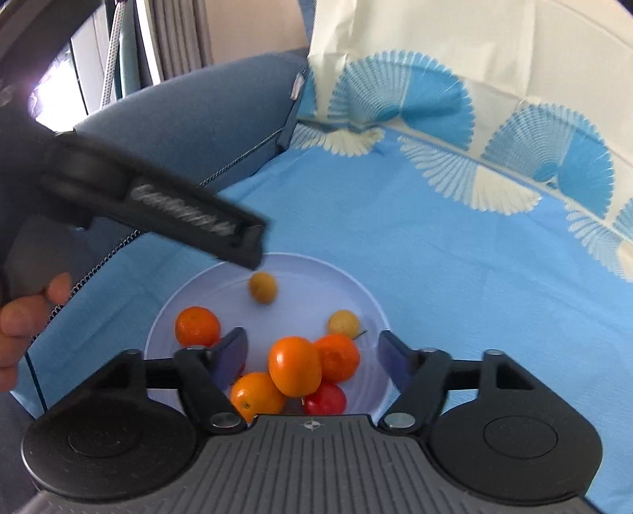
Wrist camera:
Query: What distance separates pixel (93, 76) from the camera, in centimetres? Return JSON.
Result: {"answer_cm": 59.9}
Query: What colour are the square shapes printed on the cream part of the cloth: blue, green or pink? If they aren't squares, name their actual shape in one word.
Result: Fans
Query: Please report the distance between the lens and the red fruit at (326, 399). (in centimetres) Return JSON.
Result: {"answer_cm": 17.8}
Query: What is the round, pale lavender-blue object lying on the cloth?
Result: A plate
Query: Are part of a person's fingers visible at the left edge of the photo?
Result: Yes, they are.
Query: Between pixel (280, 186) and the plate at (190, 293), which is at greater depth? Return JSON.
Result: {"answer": "pixel (280, 186)"}
